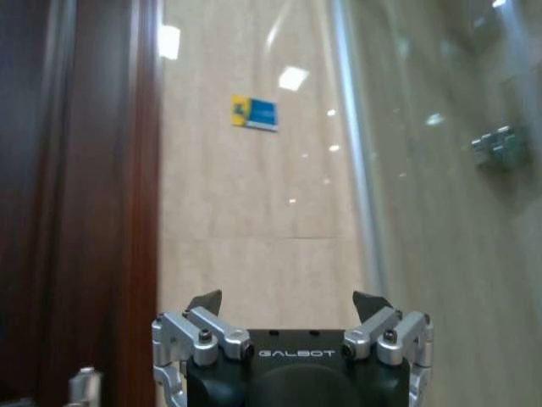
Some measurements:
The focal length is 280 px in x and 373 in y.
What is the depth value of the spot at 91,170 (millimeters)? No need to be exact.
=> 615 millimetres.
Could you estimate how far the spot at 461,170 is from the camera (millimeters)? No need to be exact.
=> 1079 millimetres.
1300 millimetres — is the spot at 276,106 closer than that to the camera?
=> Yep.
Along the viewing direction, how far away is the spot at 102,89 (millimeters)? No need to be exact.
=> 663 millimetres.
